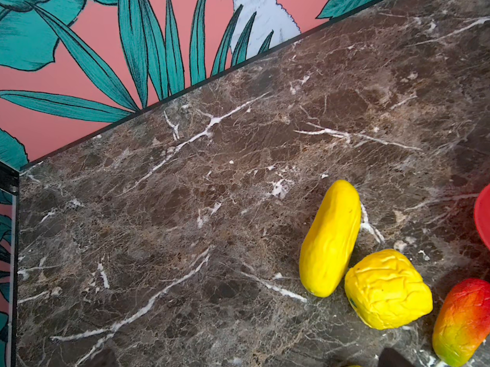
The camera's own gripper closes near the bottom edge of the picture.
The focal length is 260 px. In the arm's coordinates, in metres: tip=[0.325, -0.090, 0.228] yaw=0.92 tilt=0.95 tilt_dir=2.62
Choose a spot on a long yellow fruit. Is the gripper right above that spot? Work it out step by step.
Long yellow fruit: pixel (328, 237)
Spot straight below the gripper: (285, 358)
Error right in the image ~ 0.054 m
Error up in the image ~ 0.104 m
Image right, in the arm's axes = (cos(yaw), sin(yaw)) = (cos(0.92), sin(0.92)) = (0.606, 0.796)
Image up, in the arm's axes = (-sin(yaw), cos(yaw)) = (-0.796, 0.606)
Move = error right * image right + error up * image up = 0.054 * (0.606, 0.796) + 0.104 * (-0.796, 0.606) = (-0.050, 0.106) m
Goal = tip + move = (0.325, -0.090) + (-0.050, 0.106) = (0.275, 0.016) m
Distance to move = sqrt((-0.050)**2 + 0.106**2) = 0.117 m
Lined up (within 0.02 m)? 0.117 >= 0.02, so no
